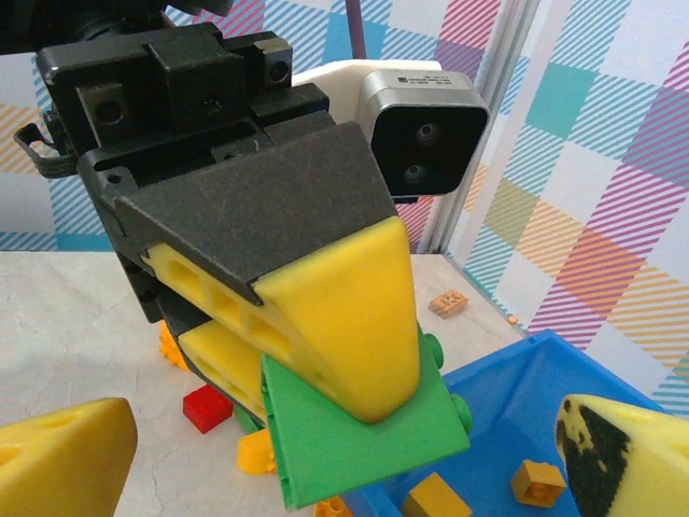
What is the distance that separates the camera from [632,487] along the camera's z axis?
7.1cm

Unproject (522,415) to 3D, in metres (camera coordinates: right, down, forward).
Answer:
(0.188, 0.159, 0.430)

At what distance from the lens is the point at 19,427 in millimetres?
76

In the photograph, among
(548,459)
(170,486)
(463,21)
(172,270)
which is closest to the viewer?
(172,270)

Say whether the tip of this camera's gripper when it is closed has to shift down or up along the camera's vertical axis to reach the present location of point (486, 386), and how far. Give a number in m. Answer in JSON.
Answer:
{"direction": "down", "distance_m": 0.073}

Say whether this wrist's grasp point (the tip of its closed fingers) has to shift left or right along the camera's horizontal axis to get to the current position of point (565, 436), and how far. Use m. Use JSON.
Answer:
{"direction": "right", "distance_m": 0.047}

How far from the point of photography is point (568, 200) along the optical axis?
57.5cm

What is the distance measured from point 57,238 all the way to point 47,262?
4.02 inches

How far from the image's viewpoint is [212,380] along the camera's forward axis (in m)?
0.134

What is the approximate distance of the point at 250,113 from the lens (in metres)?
0.114

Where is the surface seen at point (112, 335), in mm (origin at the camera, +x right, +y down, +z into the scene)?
(-236, 79, 437)

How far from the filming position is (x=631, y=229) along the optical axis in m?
0.497

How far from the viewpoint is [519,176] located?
25.81 inches

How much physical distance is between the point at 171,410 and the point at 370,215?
359mm

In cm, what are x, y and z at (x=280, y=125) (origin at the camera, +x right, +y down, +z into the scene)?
(-1.6, -3.7, 11.5)

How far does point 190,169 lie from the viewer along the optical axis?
0.356 ft

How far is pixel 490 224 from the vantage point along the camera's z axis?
71.0cm

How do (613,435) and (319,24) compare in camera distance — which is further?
(319,24)

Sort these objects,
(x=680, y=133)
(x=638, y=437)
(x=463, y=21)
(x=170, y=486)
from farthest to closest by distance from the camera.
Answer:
(x=463, y=21) > (x=680, y=133) > (x=170, y=486) > (x=638, y=437)

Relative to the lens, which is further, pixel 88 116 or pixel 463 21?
pixel 463 21

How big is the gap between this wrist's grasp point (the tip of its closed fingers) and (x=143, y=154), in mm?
78

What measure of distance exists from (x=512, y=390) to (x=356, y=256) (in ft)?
1.301

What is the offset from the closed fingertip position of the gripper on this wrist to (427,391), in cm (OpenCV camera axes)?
(1.8, -0.6, 0.1)

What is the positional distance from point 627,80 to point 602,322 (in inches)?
11.68

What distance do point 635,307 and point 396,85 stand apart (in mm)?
494

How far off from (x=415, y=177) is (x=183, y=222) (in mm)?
100

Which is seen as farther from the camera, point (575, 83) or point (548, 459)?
point (575, 83)
